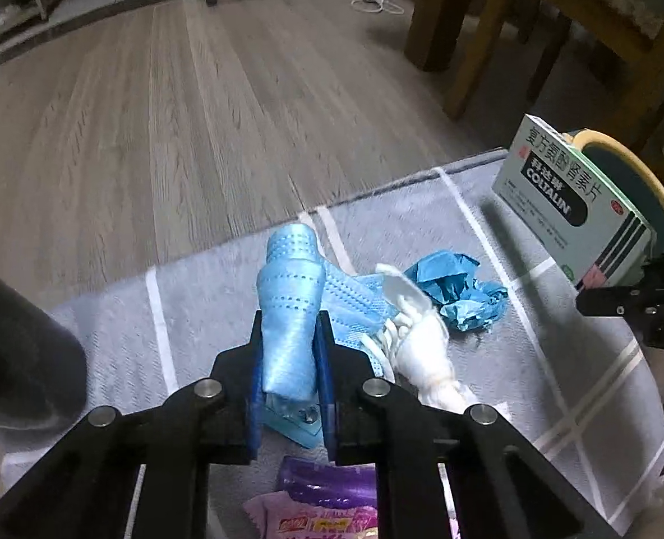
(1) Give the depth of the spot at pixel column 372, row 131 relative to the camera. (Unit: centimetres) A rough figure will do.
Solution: The spot at pixel column 372, row 131 is at a depth of 64 centimetres.
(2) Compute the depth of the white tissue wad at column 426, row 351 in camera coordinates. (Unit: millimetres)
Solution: The depth of the white tissue wad at column 426, row 351 is 178 millimetres.
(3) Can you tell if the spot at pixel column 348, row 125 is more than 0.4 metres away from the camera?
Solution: Yes
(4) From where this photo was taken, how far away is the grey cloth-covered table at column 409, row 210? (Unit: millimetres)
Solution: The distance from the camera to the grey cloth-covered table at column 409, row 210 is 261 millimetres.
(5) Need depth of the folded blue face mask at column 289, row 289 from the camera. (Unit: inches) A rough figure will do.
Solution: The estimated depth of the folded blue face mask at column 289, row 289 from the camera is 5 inches.
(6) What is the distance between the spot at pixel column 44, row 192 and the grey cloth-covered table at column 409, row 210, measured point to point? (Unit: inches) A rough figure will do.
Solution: The actual distance between the spot at pixel column 44, row 192 and the grey cloth-covered table at column 409, row 210 is close to 26 inches.
